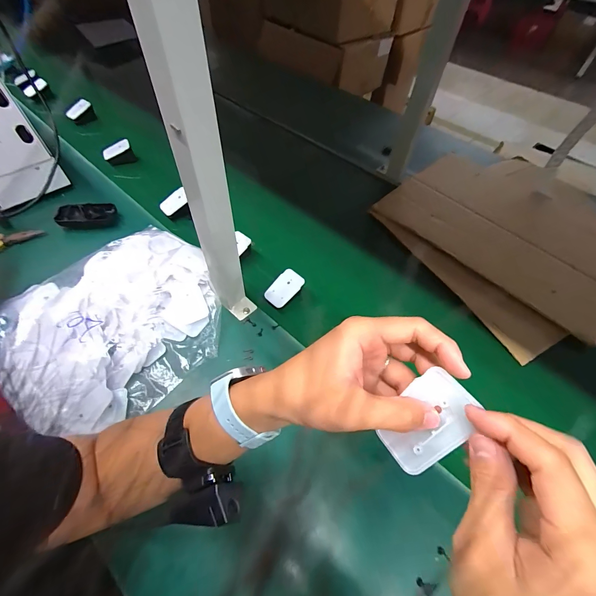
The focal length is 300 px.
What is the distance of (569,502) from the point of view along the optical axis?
13.8 cm

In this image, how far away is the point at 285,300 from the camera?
523 millimetres

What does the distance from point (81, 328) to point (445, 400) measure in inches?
18.82

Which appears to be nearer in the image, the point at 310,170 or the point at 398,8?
the point at 310,170

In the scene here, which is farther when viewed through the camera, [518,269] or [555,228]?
[555,228]

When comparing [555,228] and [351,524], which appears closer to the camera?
[351,524]

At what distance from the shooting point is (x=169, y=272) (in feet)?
1.713

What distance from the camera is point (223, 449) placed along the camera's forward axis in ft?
0.879

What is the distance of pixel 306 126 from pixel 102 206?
1006 millimetres

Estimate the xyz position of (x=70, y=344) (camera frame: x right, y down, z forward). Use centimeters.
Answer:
(-32.3, 6.6, 43.1)

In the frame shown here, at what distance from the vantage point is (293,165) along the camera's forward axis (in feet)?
2.772

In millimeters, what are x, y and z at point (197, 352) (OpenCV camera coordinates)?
(-159, 86, 478)

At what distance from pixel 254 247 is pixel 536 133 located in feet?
8.248

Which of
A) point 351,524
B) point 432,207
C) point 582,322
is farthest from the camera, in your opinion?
point 432,207

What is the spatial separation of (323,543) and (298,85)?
4.915 feet

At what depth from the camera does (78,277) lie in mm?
501

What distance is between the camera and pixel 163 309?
0.518 meters

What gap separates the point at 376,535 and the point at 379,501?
1.35 inches

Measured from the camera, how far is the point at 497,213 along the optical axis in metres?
0.713

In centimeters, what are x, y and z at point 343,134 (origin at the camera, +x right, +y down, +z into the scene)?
(19.4, -69.8, 129.6)

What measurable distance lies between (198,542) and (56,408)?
249 millimetres

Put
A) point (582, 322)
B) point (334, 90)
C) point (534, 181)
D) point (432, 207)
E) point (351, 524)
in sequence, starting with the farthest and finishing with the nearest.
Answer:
point (334, 90) → point (534, 181) → point (432, 207) → point (582, 322) → point (351, 524)

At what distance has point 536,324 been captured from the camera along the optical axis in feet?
1.733
